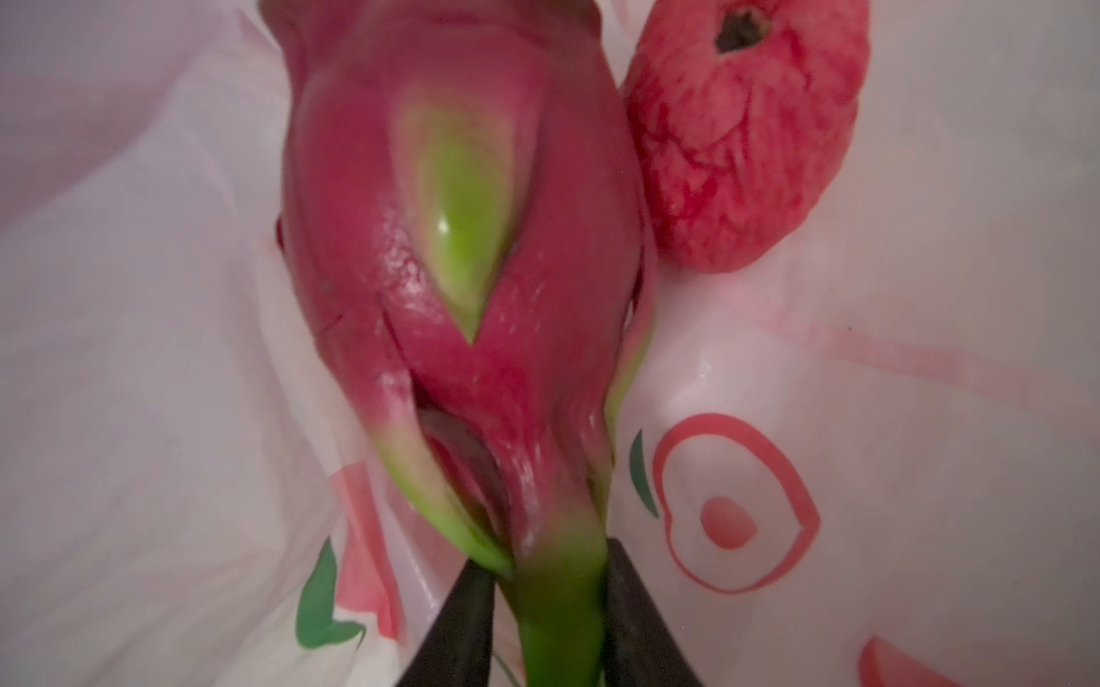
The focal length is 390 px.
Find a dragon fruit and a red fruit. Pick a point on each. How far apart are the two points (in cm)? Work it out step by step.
Dragon fruit: pixel (467, 241), depth ≈ 5.6 cm
Red fruit: pixel (746, 77), depth ≈ 7.6 cm
Offset in the image plane ≈ 6.2 cm
Depth offset = 7.6 − 5.6 = 2.0 cm
Distance = √(offset in the image plane² + depth offset²) = √(6.2² + 2.0²) = 6.5 cm
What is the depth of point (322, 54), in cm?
6.2
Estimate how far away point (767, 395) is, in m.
0.126
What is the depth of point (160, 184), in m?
0.177
